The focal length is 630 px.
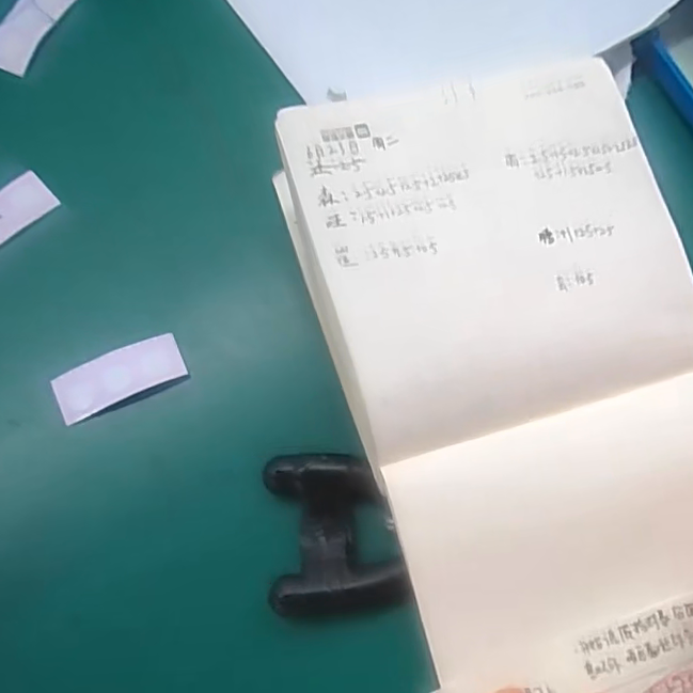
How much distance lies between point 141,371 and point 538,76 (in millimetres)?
174

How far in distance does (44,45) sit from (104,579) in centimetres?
21.7

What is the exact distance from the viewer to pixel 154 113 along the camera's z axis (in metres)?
0.258

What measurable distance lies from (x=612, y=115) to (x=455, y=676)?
19.5 cm

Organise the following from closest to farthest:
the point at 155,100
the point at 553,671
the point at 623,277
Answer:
the point at 553,671 < the point at 623,277 < the point at 155,100

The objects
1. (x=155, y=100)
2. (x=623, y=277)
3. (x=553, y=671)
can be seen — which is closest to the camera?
(x=553, y=671)

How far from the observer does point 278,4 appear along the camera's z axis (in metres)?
0.275

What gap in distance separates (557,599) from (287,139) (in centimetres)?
16.7

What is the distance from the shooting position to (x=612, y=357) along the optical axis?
0.204 m

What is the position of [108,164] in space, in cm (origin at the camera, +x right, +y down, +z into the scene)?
(-9.3, -7.0, 24.9)

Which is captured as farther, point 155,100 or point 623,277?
point 155,100

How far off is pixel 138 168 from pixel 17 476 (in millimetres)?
125

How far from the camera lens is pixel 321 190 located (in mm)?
197

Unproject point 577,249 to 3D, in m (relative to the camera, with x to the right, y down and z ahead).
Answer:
(0.077, -0.032, 0.210)

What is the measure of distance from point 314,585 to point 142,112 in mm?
194

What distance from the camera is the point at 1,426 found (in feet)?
0.734

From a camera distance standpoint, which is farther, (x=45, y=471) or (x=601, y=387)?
(x=45, y=471)

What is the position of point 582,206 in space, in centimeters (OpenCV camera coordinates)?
(8.0, -4.7, 21.5)

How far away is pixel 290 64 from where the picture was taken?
267mm

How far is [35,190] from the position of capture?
24.4 cm

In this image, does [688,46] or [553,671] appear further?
[688,46]

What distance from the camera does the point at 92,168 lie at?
0.248 m

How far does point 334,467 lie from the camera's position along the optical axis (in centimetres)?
20.5
